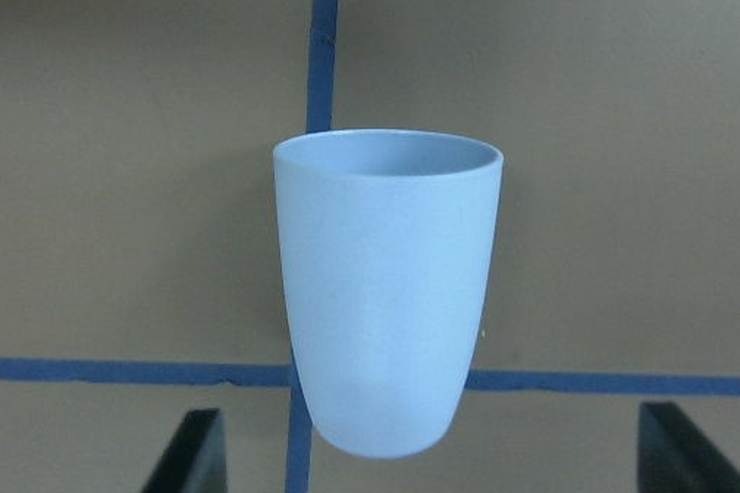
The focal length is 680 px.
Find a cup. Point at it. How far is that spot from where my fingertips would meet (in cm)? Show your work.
Where the fingertips would meet: pixel (426, 422), depth ≈ 16.0 cm
Cup: pixel (388, 212), depth ≈ 20.7 cm
Ahead = object depth − fingertip depth = 20.7 − 16.0 = 4.7 cm
Right of the fingertips ≈ -0.8 cm
Down from the fingertips ≈ -4.7 cm
Total distance = √(ahead² + right² + down²) = √(4.7² + (-0.8)² + (-4.7)²) = 6.7 cm
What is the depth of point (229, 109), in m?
0.269
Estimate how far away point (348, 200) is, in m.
0.209
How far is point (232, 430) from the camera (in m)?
0.291
